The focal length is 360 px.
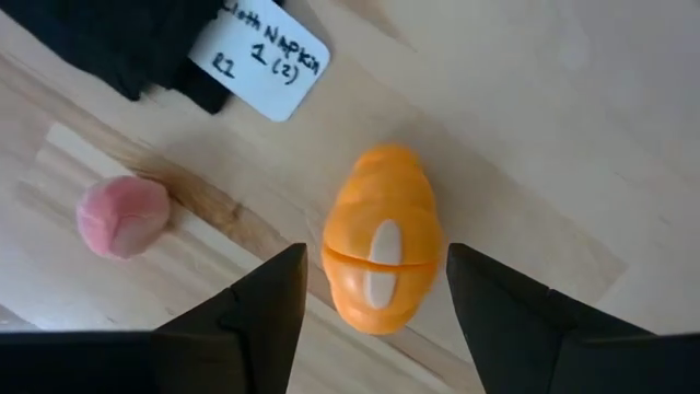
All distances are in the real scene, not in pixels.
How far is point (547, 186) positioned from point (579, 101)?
0.036 m

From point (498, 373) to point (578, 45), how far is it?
0.130 m

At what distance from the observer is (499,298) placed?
76 mm

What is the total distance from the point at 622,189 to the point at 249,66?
0.527 ft

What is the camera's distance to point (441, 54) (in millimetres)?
140

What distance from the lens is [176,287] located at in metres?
0.159

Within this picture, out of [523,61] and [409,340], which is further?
[409,340]

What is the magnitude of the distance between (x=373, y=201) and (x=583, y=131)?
9.5cm

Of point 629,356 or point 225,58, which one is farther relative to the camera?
point 225,58

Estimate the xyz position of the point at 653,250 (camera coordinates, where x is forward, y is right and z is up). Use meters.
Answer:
(0.152, 0.131, -0.022)

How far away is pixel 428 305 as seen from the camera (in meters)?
0.159

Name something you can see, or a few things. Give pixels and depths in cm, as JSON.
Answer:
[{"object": "white tag", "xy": [275, 57], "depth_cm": 13.4}, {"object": "black cloth", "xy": [132, 38], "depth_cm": 13.0}, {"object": "pink ball", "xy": [124, 215], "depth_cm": 12.4}]

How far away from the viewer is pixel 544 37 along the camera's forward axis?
138 millimetres

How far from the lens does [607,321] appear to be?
0.062m

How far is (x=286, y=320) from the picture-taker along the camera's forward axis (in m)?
0.079

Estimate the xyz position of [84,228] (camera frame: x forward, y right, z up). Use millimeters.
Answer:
(125, -95, -10)

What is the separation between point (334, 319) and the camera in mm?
161

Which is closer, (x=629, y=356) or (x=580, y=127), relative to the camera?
(x=629, y=356)
